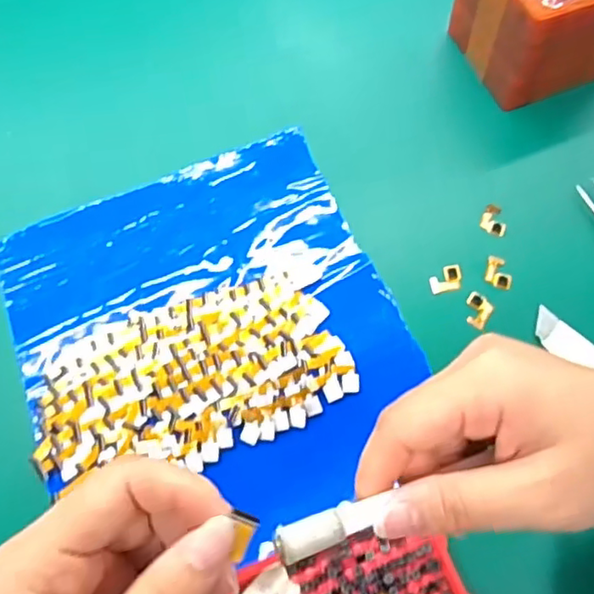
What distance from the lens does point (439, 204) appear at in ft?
1.19

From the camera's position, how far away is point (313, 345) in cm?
32.7

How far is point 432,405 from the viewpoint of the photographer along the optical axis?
0.668ft

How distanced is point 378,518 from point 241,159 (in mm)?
248

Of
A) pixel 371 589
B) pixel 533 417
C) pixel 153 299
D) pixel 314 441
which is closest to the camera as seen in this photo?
pixel 533 417

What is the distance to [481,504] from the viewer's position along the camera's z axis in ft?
0.63

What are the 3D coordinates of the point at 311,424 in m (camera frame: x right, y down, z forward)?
(0.008, 0.064, 0.313)

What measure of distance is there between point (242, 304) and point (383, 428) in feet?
0.49

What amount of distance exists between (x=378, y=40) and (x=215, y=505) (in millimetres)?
340

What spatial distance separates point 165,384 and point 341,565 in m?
0.12

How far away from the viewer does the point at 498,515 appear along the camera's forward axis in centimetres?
19.0

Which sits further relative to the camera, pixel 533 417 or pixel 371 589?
pixel 371 589

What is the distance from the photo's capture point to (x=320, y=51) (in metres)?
0.42

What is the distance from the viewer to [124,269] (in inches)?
14.30

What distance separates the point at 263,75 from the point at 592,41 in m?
0.22

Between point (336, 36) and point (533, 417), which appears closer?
point (533, 417)

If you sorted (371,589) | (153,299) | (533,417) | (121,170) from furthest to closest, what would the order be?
(121,170)
(153,299)
(371,589)
(533,417)

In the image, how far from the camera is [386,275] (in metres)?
0.34

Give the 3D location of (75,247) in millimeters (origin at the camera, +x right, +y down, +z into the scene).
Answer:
(-128, -30, 370)

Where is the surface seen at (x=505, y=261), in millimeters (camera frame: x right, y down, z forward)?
(119, -20, 336)

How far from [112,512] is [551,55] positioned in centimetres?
32.5

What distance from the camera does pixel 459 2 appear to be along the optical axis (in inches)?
14.94
